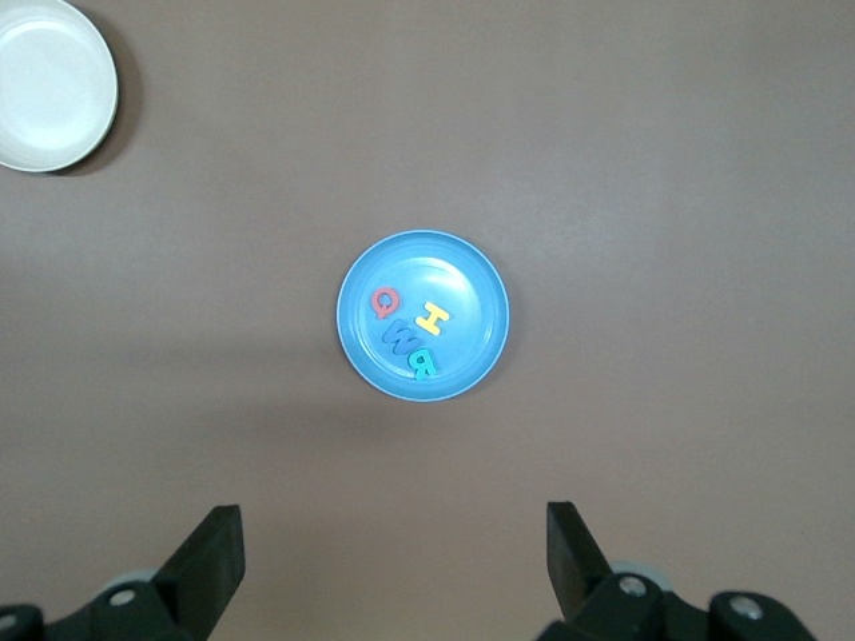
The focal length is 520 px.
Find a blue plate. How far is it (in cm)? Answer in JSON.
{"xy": [422, 314], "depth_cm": 61.2}
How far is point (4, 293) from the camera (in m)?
0.64
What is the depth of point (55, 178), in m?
0.62
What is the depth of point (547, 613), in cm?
64.6
